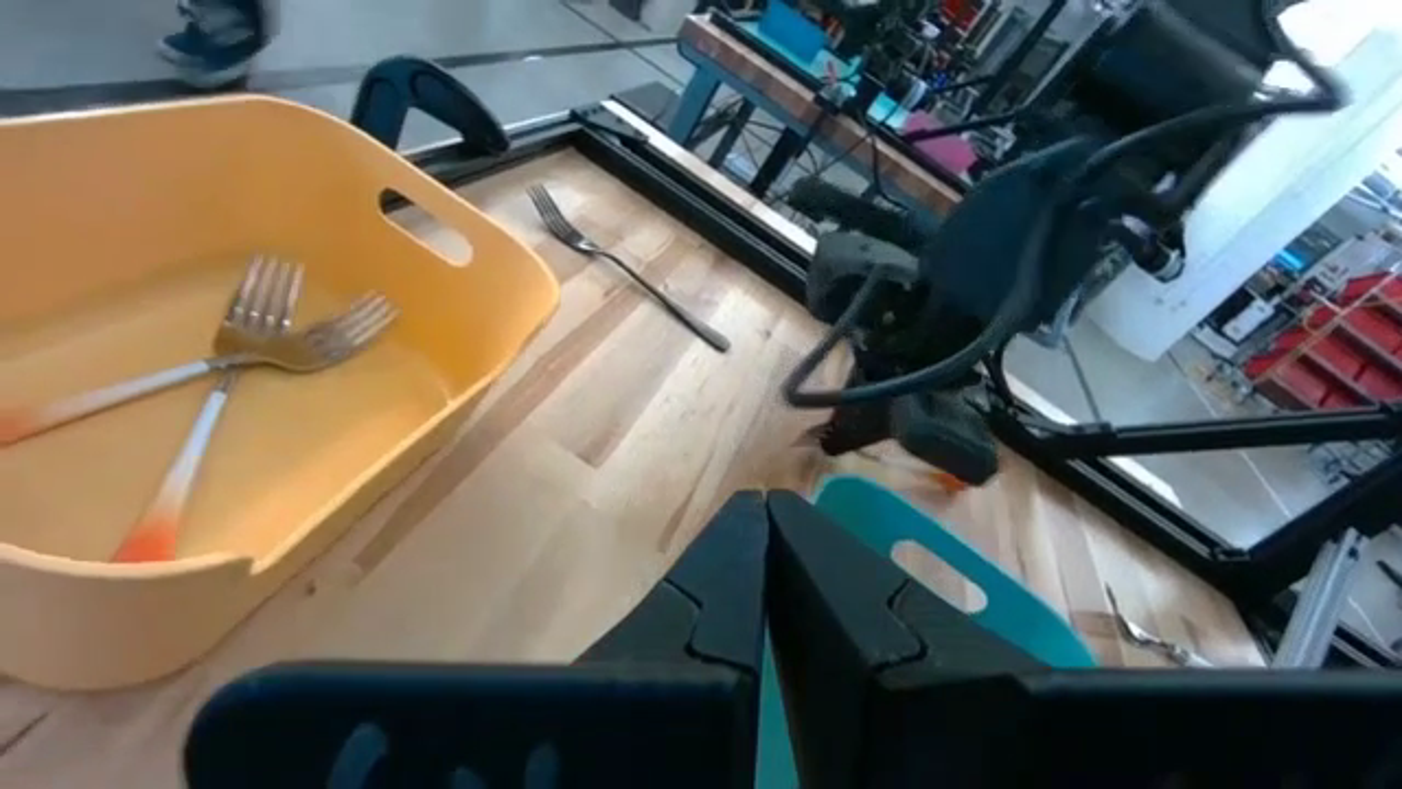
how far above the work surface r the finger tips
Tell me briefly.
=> I'd estimate 16.3 cm.
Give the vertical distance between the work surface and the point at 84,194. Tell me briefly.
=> Its height is 5.6 cm.
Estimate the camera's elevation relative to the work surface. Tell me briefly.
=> It's 22.9 cm up.
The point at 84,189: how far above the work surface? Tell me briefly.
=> Its height is 5.8 cm.
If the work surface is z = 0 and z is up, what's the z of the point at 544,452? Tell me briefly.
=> It's 0.0 cm up.
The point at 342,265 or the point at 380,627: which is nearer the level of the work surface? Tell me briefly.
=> The point at 380,627 is lower.
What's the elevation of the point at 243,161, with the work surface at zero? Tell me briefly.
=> Its height is 5.8 cm.
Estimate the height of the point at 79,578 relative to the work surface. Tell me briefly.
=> Its height is 8.1 cm.
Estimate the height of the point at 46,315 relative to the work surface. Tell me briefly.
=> Its height is 1.5 cm.
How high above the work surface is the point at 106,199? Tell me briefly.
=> Its height is 5.2 cm.
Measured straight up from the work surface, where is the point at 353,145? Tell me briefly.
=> It's 7.6 cm up.
